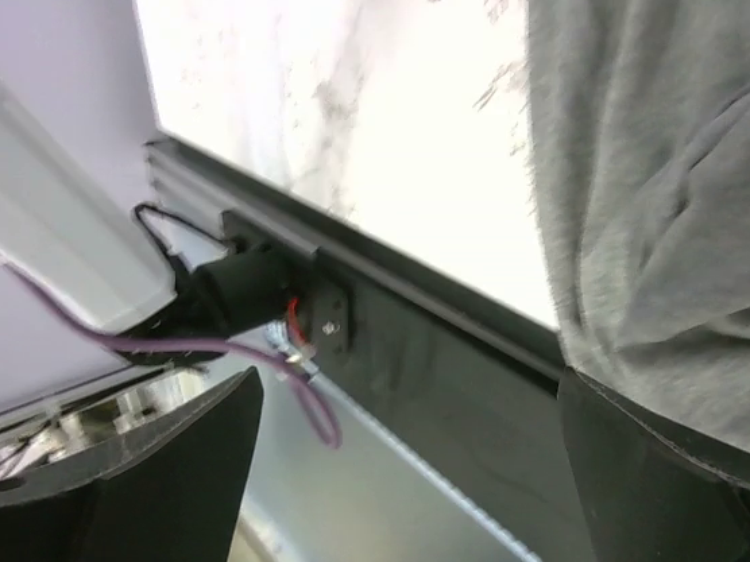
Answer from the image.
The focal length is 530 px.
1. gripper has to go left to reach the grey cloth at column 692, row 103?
no
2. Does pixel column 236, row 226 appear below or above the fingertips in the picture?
above
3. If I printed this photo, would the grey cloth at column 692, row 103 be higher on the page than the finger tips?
yes
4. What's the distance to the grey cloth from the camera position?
17.9 cm
